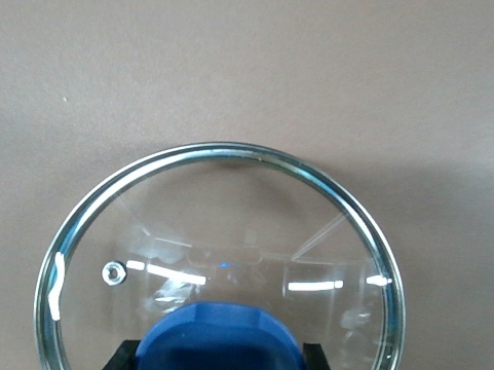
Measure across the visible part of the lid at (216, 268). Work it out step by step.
Actual size ≈ 17.8 cm
Edges: (43, 263), (398, 275)
Size in pixels = √((398 - 43)² + (275 - 263)²) = 355 px
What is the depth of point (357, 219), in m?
0.204
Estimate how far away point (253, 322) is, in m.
0.152
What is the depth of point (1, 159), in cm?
22.8
